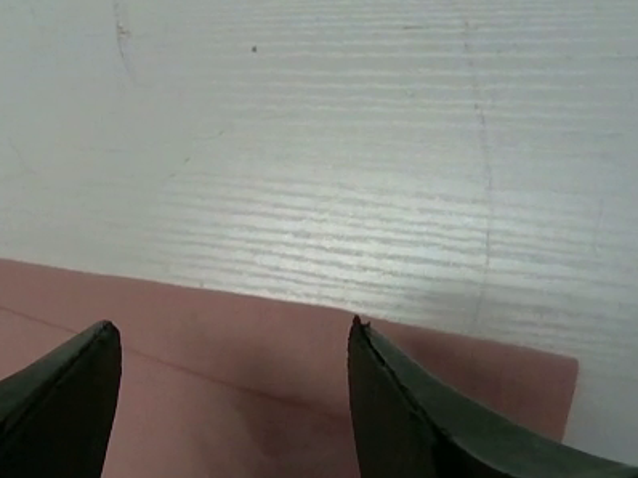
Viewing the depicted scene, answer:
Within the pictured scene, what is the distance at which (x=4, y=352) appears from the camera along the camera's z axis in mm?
220

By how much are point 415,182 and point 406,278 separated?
30 millimetres

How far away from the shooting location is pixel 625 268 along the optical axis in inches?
7.37

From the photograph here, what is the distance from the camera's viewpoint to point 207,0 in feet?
0.73

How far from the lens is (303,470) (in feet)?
0.64

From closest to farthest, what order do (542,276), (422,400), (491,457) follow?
(491,457), (422,400), (542,276)

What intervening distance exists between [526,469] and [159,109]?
0.611 feet

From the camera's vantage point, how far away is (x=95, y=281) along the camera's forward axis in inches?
8.54

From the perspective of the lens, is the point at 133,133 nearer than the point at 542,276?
No

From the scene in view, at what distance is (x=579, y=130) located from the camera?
7.64 inches

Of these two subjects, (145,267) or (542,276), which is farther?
(145,267)

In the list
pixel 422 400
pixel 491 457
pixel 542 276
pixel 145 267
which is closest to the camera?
pixel 491 457

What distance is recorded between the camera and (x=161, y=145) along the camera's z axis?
0.22 m

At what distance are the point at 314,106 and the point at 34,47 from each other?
114 millimetres

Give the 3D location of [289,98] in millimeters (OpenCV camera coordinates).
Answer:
(-10, -47, 212)

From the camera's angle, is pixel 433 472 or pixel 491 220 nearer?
pixel 433 472

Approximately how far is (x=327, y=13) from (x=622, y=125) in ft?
0.32

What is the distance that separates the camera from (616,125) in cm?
19.2

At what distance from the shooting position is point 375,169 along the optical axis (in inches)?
8.02

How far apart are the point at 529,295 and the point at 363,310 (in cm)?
4.9

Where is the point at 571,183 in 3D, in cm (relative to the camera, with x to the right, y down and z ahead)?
(7.4, -1.6, 19.3)

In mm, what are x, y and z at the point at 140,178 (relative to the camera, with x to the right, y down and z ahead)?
(-63, -21, 219)

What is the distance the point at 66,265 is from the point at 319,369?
0.326 feet
